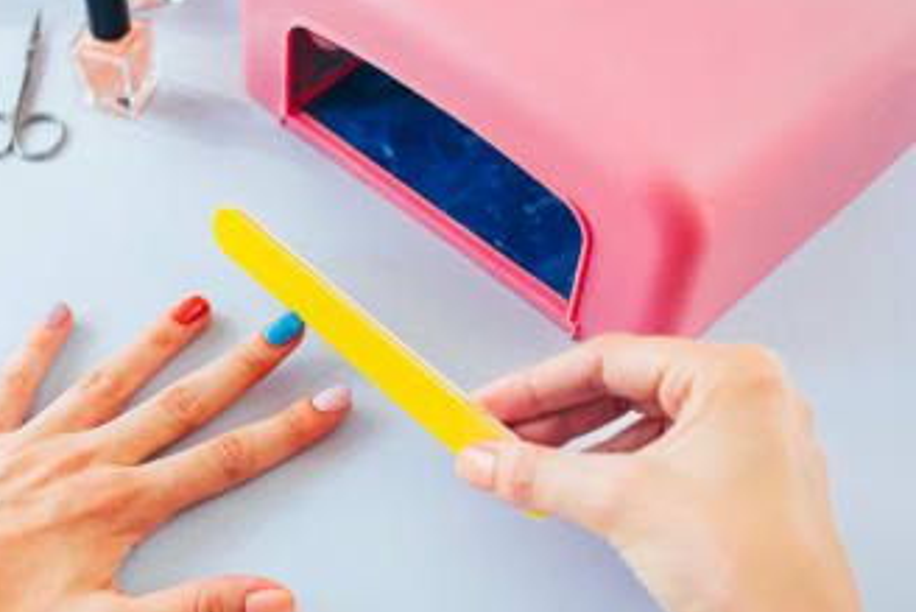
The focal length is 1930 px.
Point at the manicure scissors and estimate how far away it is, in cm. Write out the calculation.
Position in the image: (18, 118)
Opposite edges: (1, 157), (40, 15)
Apparent size = sqrt((40 - 1)**2 + (157 - 15)**2) = 147 px
Real size ~ 7.1 cm
Depth = focal length * real size / apparent size = 1930 * 7.1 / 147 = 93.2 cm
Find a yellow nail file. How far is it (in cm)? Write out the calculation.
Position in the image: (356, 336)
Opposite edges: (213, 216), (495, 440)
Apparent size = sqrt((495 - 213)**2 + (440 - 216)**2) = 360 px
Real size ~ 14.5 cm
Depth = focal length * real size / apparent size = 1930 * 14.5 / 360 = 77.7 cm
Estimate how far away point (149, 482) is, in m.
0.798
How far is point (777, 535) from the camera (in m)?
0.684
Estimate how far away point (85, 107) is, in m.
0.948
